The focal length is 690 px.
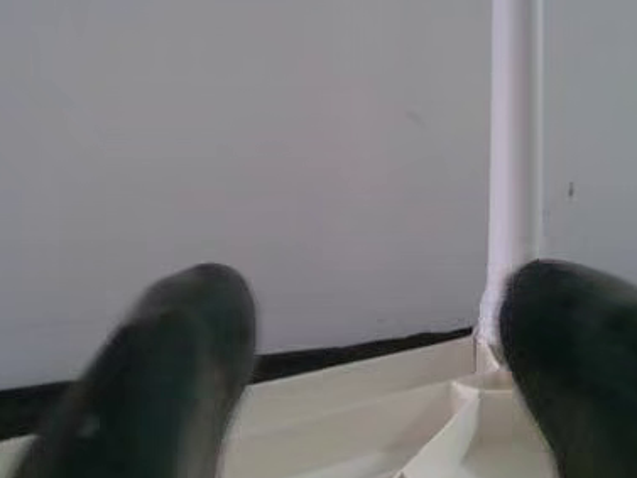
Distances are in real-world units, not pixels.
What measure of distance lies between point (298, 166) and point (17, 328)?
251mm

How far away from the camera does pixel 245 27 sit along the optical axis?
20.20 inches

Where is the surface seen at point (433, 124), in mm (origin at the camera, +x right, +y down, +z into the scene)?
(94, -93, 560)

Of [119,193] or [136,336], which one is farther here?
[119,193]

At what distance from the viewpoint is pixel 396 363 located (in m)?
0.466

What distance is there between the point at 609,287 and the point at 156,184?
47.0 centimetres

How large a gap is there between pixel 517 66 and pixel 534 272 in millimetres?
351

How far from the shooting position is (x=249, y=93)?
524mm

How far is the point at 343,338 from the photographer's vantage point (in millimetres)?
586

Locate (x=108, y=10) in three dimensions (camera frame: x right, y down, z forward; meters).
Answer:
(-0.149, -0.161, 0.489)

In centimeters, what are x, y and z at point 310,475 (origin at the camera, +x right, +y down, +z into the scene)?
(-0.5, 13.4, 37.7)

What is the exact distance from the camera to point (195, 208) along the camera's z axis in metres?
0.535

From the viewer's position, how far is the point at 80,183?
51.0 centimetres

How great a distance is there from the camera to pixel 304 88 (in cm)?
53.2

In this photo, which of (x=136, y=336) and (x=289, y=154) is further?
(x=289, y=154)

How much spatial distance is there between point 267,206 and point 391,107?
12.7 centimetres

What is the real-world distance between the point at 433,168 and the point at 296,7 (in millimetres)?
170

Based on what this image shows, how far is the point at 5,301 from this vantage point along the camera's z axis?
0.514 metres

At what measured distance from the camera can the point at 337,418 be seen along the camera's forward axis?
1.271 feet

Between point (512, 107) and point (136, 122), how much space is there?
10.66 inches
